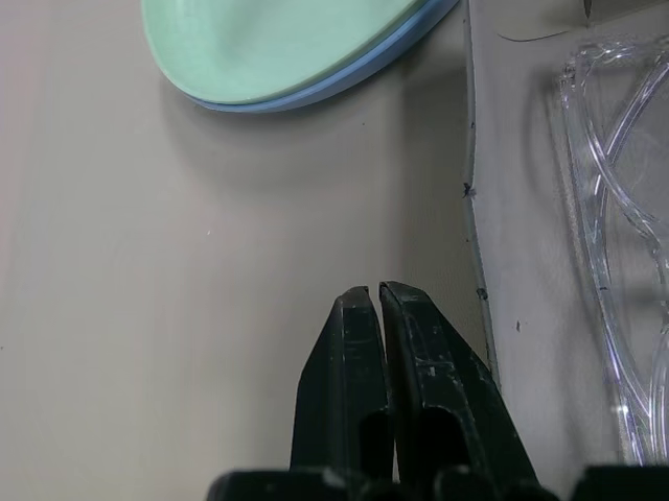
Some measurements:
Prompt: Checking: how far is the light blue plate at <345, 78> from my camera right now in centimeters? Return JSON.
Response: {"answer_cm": 15.3}

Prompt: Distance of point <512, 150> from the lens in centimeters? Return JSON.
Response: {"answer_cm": 12.7}

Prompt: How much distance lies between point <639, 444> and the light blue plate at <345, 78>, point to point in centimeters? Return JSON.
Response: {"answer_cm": 14.4}

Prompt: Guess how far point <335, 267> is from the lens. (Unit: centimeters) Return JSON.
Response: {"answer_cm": 15.9}

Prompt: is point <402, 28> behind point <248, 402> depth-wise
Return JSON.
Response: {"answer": false}

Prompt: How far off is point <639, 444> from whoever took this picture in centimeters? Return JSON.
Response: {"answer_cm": 10.2}

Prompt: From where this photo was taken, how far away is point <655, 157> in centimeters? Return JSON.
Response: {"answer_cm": 11.2}

